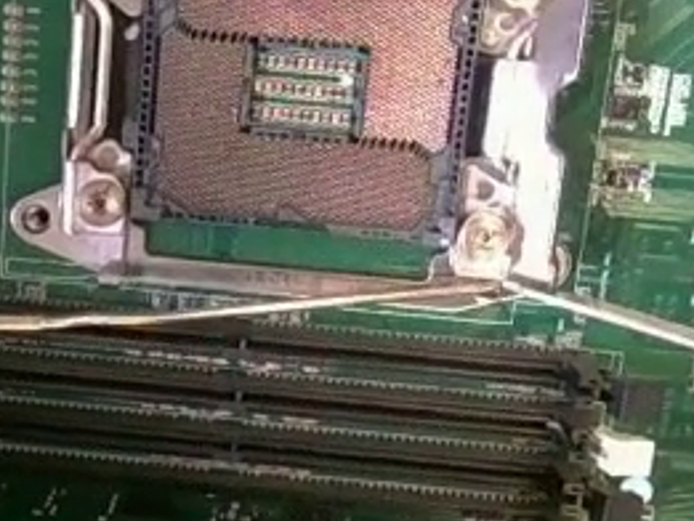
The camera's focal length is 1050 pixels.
At what distance from the camera does the ram seen at (155,519) appear?
A: 185 millimetres
B: 98 millimetres
=> A: 185 millimetres
Give me the depth of the empty processor socket seen at (299,89).
A: 289 millimetres
B: 187 millimetres
C: 446 millimetres
D: 121 millimetres
=> B: 187 millimetres
Quick one: depth of point (615,272)?
A: 126 millimetres
B: 199 millimetres
=> B: 199 millimetres
Tell me the distance from the viewpoint to point (410,107).
A: 114 millimetres
B: 189 millimetres
=> B: 189 millimetres
How far is the ram seen at (155,519) away from the empty processor socket seen at (299,89)?
A: 788 millimetres
B: 173 millimetres
C: 369 millimetres
D: 81 millimetres
=> D: 81 millimetres
Give the 3D distance separating point (655,208) and point (514,498).
A: 126 millimetres
B: 60 millimetres
=> B: 60 millimetres
Distance of point (54,187) from the lens?
A: 337 millimetres
B: 189 millimetres
=> B: 189 millimetres
